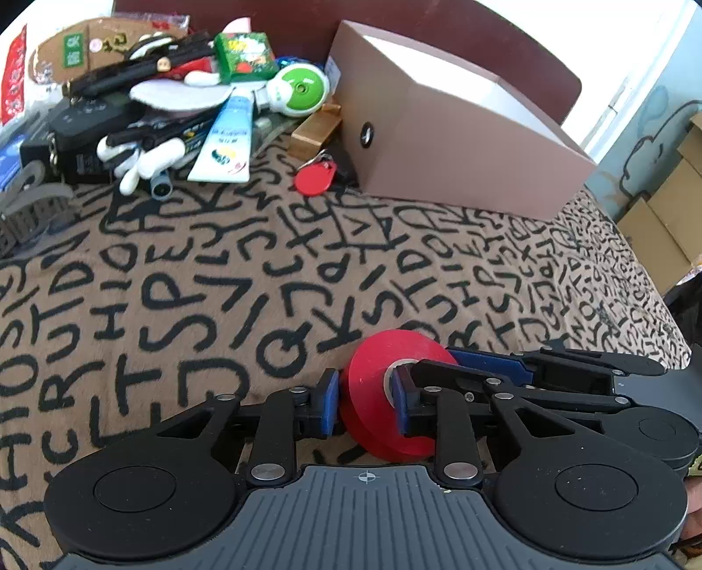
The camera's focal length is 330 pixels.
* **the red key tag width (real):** 0.04 m
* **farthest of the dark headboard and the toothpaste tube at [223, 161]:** The dark headboard
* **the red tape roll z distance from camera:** 0.14 m
